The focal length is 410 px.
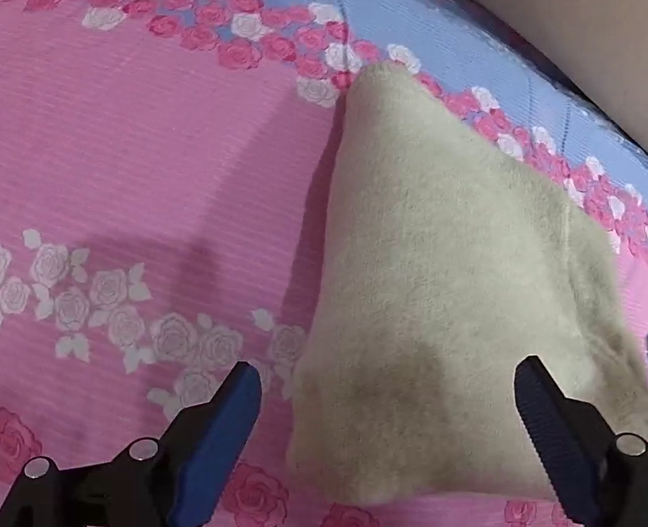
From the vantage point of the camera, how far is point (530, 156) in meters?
0.40

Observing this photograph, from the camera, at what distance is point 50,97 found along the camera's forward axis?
221 mm

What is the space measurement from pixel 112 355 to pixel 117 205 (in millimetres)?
86

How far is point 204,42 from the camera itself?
0.940 feet

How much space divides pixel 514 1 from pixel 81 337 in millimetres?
594

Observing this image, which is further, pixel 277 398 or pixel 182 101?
pixel 182 101

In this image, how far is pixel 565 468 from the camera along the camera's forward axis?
7.3 cm

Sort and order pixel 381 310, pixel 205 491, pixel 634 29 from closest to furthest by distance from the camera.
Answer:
1. pixel 205 491
2. pixel 381 310
3. pixel 634 29

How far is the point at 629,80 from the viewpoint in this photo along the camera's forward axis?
429mm

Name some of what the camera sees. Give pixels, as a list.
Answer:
- cream fleecy cloth [441,287]

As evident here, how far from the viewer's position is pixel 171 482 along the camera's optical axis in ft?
0.23

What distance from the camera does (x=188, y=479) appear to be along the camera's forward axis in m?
0.07

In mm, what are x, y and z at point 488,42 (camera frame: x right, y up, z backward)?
(213, 300, -471)

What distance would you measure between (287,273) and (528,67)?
0.48m

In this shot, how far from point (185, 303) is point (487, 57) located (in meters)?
0.44

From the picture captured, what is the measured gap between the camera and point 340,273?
202 mm

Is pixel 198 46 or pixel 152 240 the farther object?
pixel 198 46

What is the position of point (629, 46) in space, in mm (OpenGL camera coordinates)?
(392, 292, -380)
